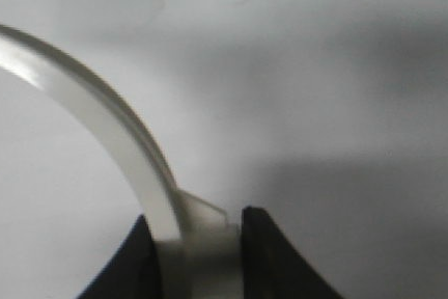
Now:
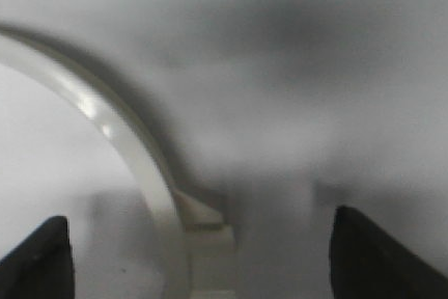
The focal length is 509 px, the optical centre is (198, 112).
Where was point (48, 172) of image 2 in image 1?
out of view
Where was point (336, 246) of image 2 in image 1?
on the gripper
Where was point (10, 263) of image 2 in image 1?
on the gripper
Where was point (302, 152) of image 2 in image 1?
out of view
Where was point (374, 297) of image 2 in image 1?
on the gripper
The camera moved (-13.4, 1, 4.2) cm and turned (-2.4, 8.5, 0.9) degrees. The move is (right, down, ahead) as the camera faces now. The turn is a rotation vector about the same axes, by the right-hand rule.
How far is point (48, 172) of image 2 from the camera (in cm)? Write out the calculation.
Match in image 1: out of view, so can't triangulate
Depth ≈ 13.5 cm
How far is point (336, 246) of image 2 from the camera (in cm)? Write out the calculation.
Match in image 1: it moves with the camera, so can't triangulate
Depth ≈ 11.1 cm
